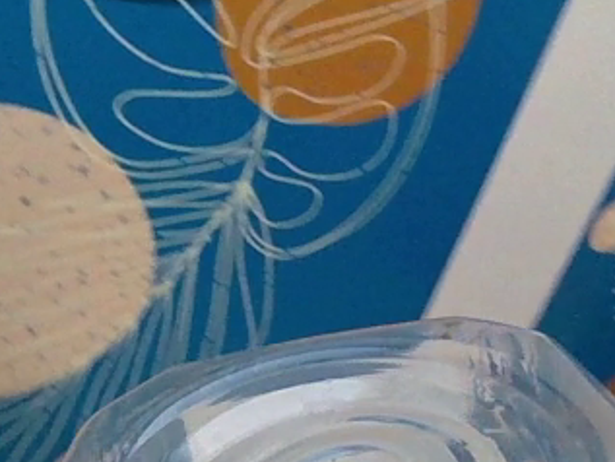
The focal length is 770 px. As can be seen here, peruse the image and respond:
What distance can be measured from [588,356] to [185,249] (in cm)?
43.2

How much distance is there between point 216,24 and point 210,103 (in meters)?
0.040

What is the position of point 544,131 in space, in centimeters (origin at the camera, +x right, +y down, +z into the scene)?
(16.3, -6.8, 52.6)

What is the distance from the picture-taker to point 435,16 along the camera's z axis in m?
0.443

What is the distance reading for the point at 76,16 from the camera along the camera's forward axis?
13.91 inches

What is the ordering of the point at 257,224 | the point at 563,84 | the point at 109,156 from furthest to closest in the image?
the point at 563,84 > the point at 257,224 > the point at 109,156

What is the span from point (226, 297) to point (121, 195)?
0.098m

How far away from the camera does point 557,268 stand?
608 mm

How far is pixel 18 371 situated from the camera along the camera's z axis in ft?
1.384

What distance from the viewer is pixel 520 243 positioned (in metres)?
0.571

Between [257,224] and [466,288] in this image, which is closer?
[257,224]

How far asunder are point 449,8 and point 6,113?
244 mm

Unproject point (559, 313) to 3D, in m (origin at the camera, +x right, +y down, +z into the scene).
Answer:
(0.215, 0.070, 0.638)

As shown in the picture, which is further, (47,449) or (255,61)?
(47,449)

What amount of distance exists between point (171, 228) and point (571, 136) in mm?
293

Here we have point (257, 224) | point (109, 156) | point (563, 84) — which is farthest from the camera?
point (563, 84)

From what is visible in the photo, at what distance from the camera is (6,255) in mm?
388

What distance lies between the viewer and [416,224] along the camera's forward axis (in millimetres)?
512

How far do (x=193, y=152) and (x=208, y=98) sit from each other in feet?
0.098

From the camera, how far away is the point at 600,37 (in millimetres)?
510

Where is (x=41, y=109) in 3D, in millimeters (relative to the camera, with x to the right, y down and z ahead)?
(-122, -55, 365)

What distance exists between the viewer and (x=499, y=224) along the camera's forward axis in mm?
550

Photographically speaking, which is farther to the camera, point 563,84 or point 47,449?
point 563,84
